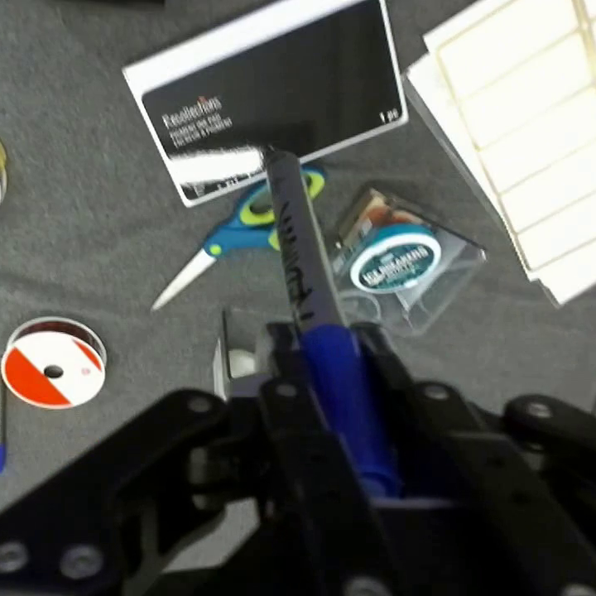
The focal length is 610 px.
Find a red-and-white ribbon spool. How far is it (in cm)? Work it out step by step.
Location: (52, 365)
Edges: (1, 362), (105, 362)
Size in pixels = 105 − 1 = 104 px
Real size ≈ 10.3 cm
Distance from the camera = focal length × real size ÷ size in pixels = 610 × 10.3 ÷ 104 = 60.4 cm
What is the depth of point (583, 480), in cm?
11.4
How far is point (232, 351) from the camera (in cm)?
62.0
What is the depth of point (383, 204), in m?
0.506
